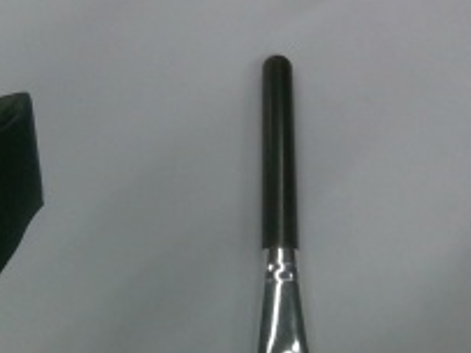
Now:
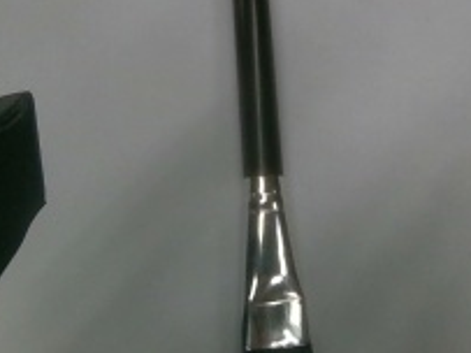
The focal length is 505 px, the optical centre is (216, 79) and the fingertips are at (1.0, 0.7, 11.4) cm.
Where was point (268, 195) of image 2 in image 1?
[285, 266]
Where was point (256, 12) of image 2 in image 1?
[282, 105]
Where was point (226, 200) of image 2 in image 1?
[242, 273]
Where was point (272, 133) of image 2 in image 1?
[292, 208]
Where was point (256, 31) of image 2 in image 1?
[281, 121]
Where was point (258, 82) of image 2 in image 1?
[281, 164]
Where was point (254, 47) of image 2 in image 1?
[279, 134]
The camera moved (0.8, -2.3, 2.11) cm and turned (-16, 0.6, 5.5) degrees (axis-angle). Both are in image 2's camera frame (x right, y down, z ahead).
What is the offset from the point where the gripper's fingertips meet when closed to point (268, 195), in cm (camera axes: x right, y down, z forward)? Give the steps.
In image 1: (285, 266)
Lens distortion: small
Without the rotation = (285, 266) rotated by (16, -0.6, -5.5) degrees = (286, 111)
Shift in y = 111 - 195 = -84 px
Pixels from centre = 111 - 79 = 32 px
Depth = (focal length * move down - pixels from centre * move ahead) / shift = (505 * (-2.3) - 32 * 2.11) / (-84) = (-1161.5 - 67.52) / (-84) = -1229.02 / (-84) = 14.6 cm
Right of the camera = (x - centre x) * depth / focal length = (268 - 216) * 14.6 / 505 = 1.5 cm
Down from the camera = (y - centre y) * depth / focal length = (195 - 79) * 14.6 / 505 = 3.4 cm
Offset = (right, down, depth) - fingertips = (1.5, 3.4, 14.6) - (1.0, 0.7, 11.4) = (0.5, 2.7, 3.2) cm
Would the fingertips close on that exact spot? no
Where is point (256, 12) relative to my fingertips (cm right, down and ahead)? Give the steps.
In image 1: (282, 105)
Lens distortion: small
Without the rotation = (282, 105) rotated by (16, -0.6, -5.5) degrees = (274, -44)
Shift in y = -44 - 12 = -56 px
Pixels from centre = -44 - 79 = -123 px
Depth = (focal length * move down - pixels from centre * move ahead) / shift = (505 * (-2.3) - (-123) * 2.11) / (-56) = (-1161.5 - (-259.53)) / (-56) = -901.97 / (-56) = 16.1 cm
Right of the camera = (x - centre x) * depth / focal length = (256 - 216) * 16.1 / 505 = 1.3 cm
Down from the camera = (y - centre y) * depth / focal length = (12 - 79) * 16.1 / 505 = -2.1 cm
Offset = (right, down, depth) - fingertips = (1.3, -2.1, 16.1) - (1.0, 0.7, 11.4) = (0.3, -2.8, 4.7) cm
Would the fingertips close on that exact spot? no
